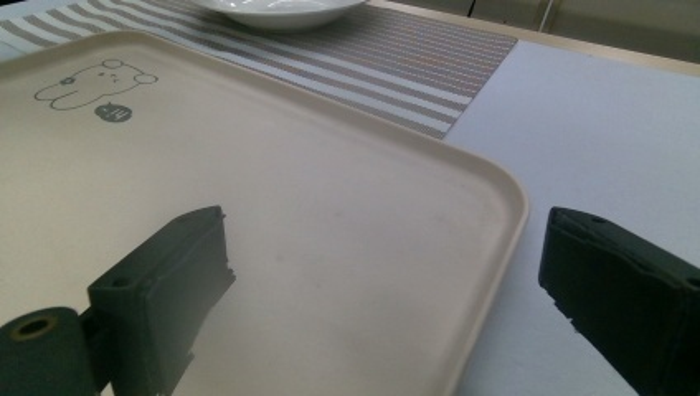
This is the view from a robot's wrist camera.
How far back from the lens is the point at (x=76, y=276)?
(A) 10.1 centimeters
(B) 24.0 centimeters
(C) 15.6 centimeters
C
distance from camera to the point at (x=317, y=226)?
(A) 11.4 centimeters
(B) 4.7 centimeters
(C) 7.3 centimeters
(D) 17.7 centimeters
D
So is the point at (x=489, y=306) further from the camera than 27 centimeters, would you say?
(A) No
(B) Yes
A
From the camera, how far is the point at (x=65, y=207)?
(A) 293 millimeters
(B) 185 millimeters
B
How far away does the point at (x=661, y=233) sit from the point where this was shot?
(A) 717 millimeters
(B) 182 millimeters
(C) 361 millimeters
B
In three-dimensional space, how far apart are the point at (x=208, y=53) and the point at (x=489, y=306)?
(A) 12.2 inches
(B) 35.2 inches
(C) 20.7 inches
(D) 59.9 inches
A
